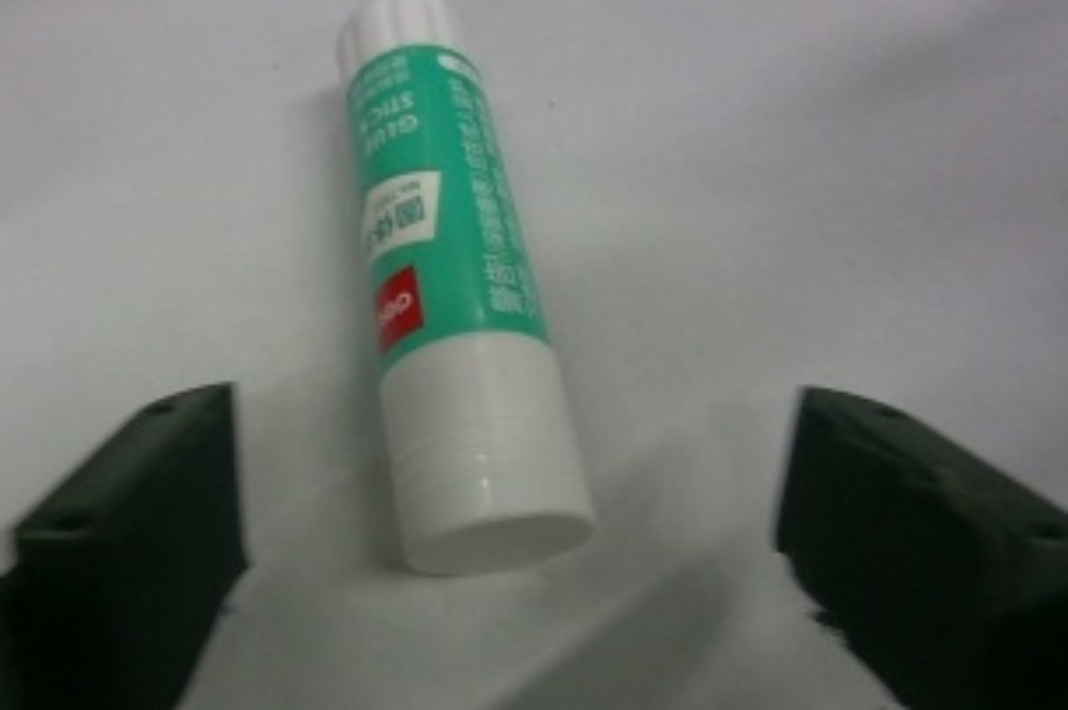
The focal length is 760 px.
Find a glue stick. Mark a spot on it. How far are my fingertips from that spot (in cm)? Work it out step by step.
Where the fingertips would meet: pixel (506, 457), depth: about 11.4 cm
Glue stick: pixel (495, 512), depth: about 9.0 cm
Forward = object depth - fingertip depth = 9.0 - 11.4 = -2.4 cm
Right of the fingertips: about -0.3 cm
Down from the fingertips: about 0.5 cm
Total distance = sqrt(forward^2 + right^2 + down^2) = sqrt((-2.4)^2 + (-0.3)^2 + 0.5^2) = 2.5 cm
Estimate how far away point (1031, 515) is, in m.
0.064
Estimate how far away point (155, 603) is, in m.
0.069
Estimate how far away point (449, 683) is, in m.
0.104
